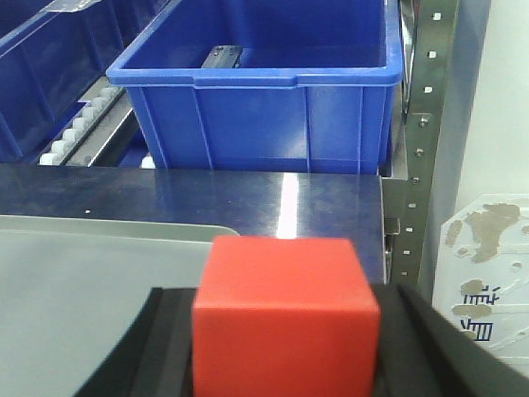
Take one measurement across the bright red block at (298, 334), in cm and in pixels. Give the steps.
True size ≈ 3.3 cm
Opposite edges: (192, 334), (378, 334)
Size in pixels = 378 - 192 = 186 px
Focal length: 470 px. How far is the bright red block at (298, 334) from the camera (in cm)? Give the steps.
Depth = focal length · true size / size in pixels = 470 · 3.3 / 186 = 8.3 cm
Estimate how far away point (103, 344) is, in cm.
38.6
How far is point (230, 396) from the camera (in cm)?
7.8
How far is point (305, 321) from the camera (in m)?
0.08
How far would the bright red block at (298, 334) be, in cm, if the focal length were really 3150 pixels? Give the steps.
Depth = focal length · true size / size in pixels = 3150 · 3.3 / 186 = 55.9 cm
